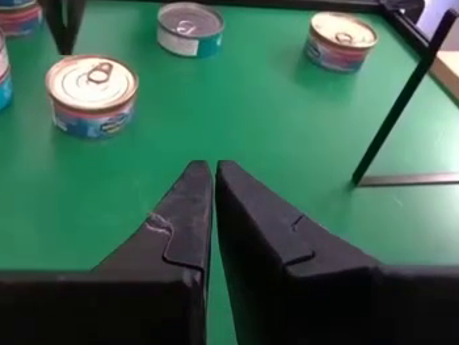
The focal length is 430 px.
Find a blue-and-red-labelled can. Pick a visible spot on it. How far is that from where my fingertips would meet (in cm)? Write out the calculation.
Where the fingertips would meet: pixel (221, 182), depth ≈ 10.9 cm
Blue-and-red-labelled can: pixel (341, 42), depth ≈ 52.4 cm
Ahead = object depth − fingertip depth = 52.4 − 10.9 = 41.5 cm
Right of the fingertips ≈ 18.8 cm
Down from the fingertips ≈ -10.1 cm
Straight-line distance = √(ahead² + right² + down²) = √(41.5² + 18.8² + (-10.1)²) = 46.7 cm
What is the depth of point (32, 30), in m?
0.527
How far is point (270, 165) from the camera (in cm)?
40.7
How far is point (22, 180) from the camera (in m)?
0.359
